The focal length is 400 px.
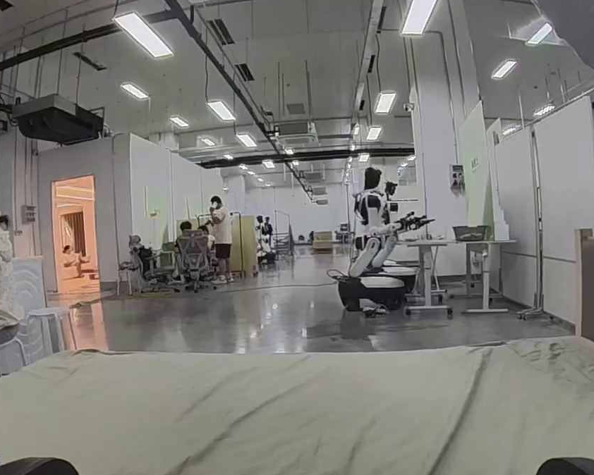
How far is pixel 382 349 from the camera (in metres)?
2.933

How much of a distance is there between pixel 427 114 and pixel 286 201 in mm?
3451

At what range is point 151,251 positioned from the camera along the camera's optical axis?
6.989 m

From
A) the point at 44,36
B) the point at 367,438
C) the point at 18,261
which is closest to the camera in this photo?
the point at 367,438

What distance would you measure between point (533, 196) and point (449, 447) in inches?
135.30

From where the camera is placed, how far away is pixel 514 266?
152.36 inches

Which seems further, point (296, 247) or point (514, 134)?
point (296, 247)

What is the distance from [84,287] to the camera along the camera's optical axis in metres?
7.566

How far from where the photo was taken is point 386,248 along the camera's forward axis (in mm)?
4434

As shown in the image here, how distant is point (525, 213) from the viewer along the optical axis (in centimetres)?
352.9

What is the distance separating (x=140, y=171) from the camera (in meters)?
7.678

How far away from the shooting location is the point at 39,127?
20.710ft

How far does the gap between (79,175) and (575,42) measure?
327.28 inches

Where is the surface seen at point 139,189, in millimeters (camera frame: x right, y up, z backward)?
(-3124, 1000, -7598)

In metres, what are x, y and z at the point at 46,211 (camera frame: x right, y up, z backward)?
(-5.249, 0.659, -7.409)

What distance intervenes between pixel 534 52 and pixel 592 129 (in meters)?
7.321

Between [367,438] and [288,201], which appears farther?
[288,201]

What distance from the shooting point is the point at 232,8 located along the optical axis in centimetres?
686.0

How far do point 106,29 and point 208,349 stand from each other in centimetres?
423.5

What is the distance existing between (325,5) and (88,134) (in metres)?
5.184

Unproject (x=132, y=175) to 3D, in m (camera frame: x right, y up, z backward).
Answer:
(-3.195, 1.262, -7.424)

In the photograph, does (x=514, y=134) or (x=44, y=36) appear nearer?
(x=514, y=134)

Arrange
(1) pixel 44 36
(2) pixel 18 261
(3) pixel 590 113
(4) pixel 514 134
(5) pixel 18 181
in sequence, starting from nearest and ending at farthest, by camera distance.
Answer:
(3) pixel 590 113, (2) pixel 18 261, (4) pixel 514 134, (1) pixel 44 36, (5) pixel 18 181
